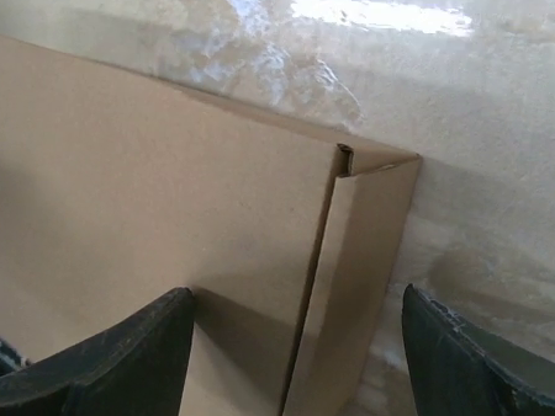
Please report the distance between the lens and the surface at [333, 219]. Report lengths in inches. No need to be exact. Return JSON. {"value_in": 5}
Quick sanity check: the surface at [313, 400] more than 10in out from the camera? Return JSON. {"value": false}
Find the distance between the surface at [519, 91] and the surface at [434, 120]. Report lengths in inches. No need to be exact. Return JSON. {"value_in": 1}
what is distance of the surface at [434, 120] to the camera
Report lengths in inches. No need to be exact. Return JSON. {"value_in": 6}
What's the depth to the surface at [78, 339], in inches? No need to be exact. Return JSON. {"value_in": 8}
